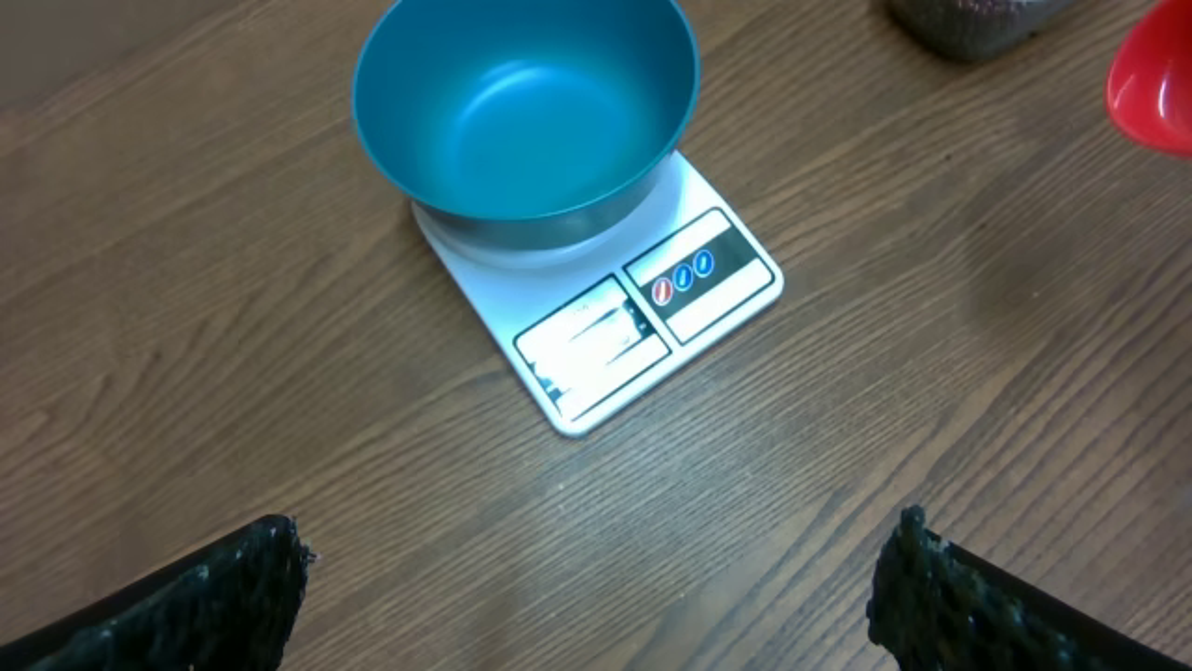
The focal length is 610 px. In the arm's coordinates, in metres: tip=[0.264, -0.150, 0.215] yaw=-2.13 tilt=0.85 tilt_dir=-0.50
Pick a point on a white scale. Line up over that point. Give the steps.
White scale: pixel (606, 308)
Where the gripper would land: (620, 577)
Error right in the picture ≈ -0.007 m
Error up in the picture ≈ 0.136 m
Picture right, in the arm's axes = (cos(yaw), sin(yaw)) = (cos(-2.13), sin(-2.13)) = (-0.531, -0.848)
Picture up, in the arm's axes = (-sin(yaw), cos(yaw)) = (0.848, -0.531)
Move = error right · picture right + error up · picture up = -0.007 · (-0.531, -0.848) + 0.136 · (0.848, -0.531) = (0.119, -0.066) m
Target = tip + move = (0.264, -0.150) + (0.119, -0.066) = (0.383, -0.216) m
Length of the move = √(0.119² + (-0.066)²) = 0.136 m
Lined up before moving (within 0.02 m)? 0.136 ≥ 0.02, so no
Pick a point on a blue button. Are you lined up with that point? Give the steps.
Blue button: pixel (704, 263)
Where the gripper would land: (620, 577)
Error right in the picture ≈ 0.048 m
Error up in the picture ≈ 0.163 m
Picture right, in the arm's axes = (cos(yaw), sin(yaw)) = (cos(-2.13), sin(-2.13)) = (-0.531, -0.848)
Picture up, in the arm's axes = (-sin(yaw), cos(yaw)) = (0.848, -0.531)
Move = error right · picture right + error up · picture up = 0.048 · (-0.531, -0.848) + 0.163 · (0.848, -0.531) = (0.113, -0.127) m
Target = tip + move = (0.264, -0.150) + (0.113, -0.127) = (0.377, -0.277) m
Length of the move = √(0.113² + (-0.127)²) = 0.170 m
Lined up (within 0.02 m)? 0.170 ≥ 0.02, so no
